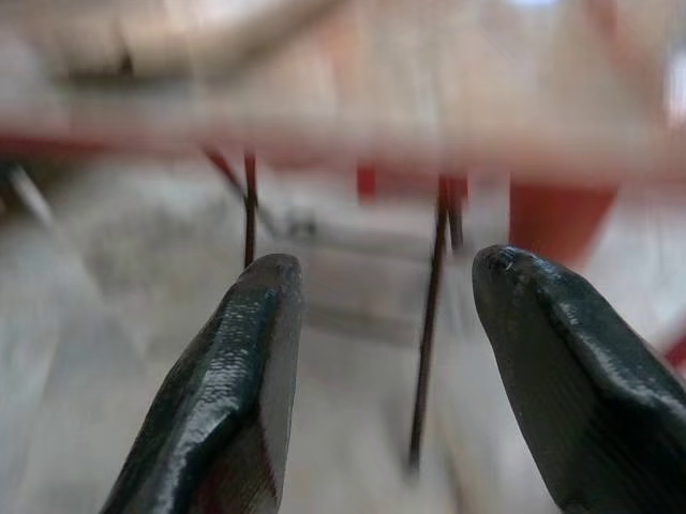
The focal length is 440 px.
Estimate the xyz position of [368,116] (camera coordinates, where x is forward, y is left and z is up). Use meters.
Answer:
(0.220, -0.015, 0.068)

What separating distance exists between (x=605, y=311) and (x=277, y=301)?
5.1 cm

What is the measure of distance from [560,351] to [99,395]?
3.390ft

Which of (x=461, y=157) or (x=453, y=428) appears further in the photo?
(x=453, y=428)

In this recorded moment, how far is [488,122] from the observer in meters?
0.205

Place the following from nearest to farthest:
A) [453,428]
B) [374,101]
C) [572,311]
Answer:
1. [572,311]
2. [374,101]
3. [453,428]

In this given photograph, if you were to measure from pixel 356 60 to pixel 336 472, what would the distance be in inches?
29.33

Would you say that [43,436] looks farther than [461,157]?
Yes

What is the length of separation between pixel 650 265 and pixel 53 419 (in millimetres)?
1244

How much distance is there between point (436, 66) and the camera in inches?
9.70

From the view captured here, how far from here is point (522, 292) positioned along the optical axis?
0.077 m

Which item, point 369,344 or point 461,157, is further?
point 369,344

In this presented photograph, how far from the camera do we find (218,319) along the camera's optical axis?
0.067 meters

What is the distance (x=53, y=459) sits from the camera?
0.837m

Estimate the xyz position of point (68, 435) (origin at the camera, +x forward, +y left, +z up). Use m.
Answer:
(0.862, 0.536, -0.368)

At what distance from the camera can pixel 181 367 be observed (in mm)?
62

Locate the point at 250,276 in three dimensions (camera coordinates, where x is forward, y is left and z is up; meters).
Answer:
(0.079, 0.016, -0.005)

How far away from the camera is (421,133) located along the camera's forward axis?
205mm

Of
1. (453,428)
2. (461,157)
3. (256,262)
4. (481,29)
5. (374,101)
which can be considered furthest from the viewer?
(453,428)

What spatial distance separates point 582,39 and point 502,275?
237 mm

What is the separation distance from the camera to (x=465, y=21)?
0.284m

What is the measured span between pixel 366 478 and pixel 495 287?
2.647ft

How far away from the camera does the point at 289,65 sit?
0.871 ft
